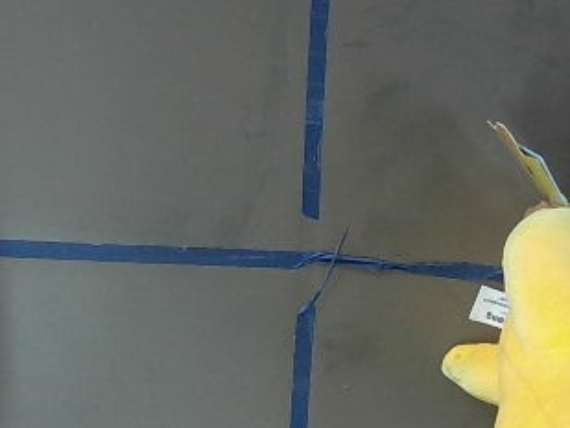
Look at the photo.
Distance of the surface at 305,41 from the lens? In centimetres, please. Roughly is fine.

About 47 centimetres.

Judging from the image, how far is the surface at 190,360 from the surface at 318,373? In centimetres, please. Roughly is fine.

About 7 centimetres.

distance camera the surface at 305,397
In centimetres, please. Roughly is fine.

About 48 centimetres.

What's the z-distance of the surface at 318,373 from the camera? In centimetres, please. Roughly is fine.

About 48 centimetres.

Estimate how far the surface at 388,113 lies from the surface at 305,41 in the physical scene. In centimetres, please. Roughly is fine.

About 6 centimetres.

Distance of the surface at 388,113 from the lens? In centimetres, please. Roughly is fine.

About 47 centimetres.

depth of the surface at 229,131
In centimetres, please. Roughly is fine.

About 47 centimetres.

